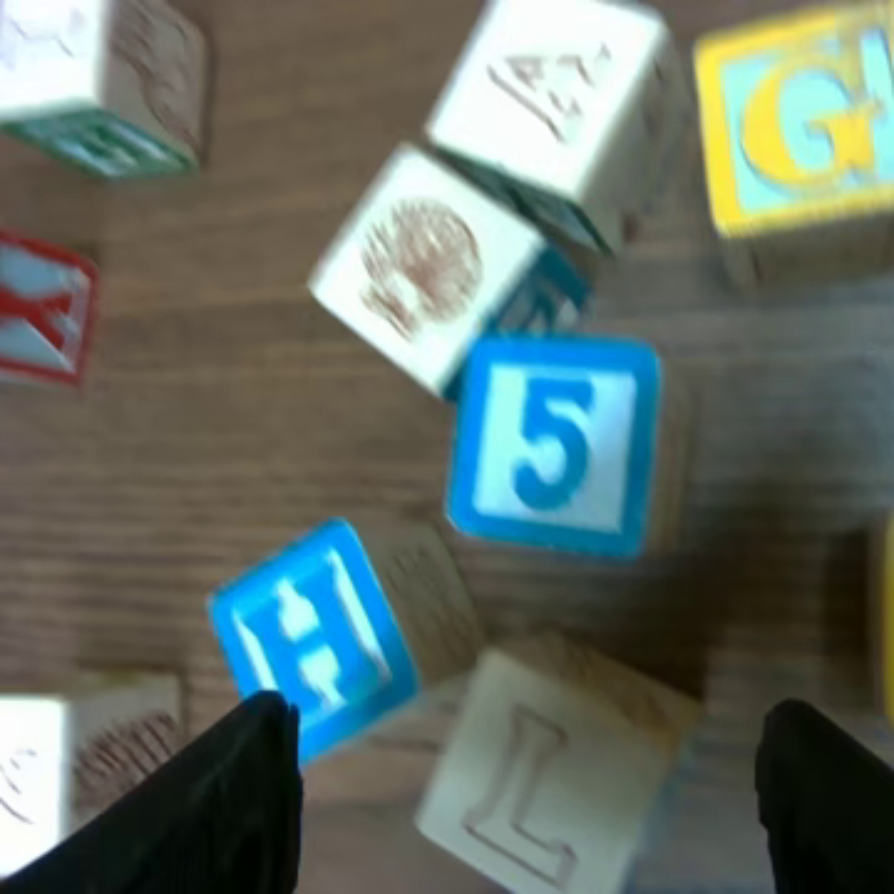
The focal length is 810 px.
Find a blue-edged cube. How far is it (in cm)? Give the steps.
Pixel: (569, 460)
Edge pixels: (557, 547), (587, 338)
Span in pixels = √((587 - 557)² + (547 - 338)²) = 211 px
True span ≈ 3.0 cm
Depth = focal length × true span / span in pixels = 810 × 3.0 / 211 = 11.5 cm
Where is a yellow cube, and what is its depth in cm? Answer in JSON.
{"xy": [813, 95], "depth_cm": 11.1}
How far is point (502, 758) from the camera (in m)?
0.110
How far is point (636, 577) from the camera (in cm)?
14.1
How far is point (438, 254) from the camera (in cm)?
12.4
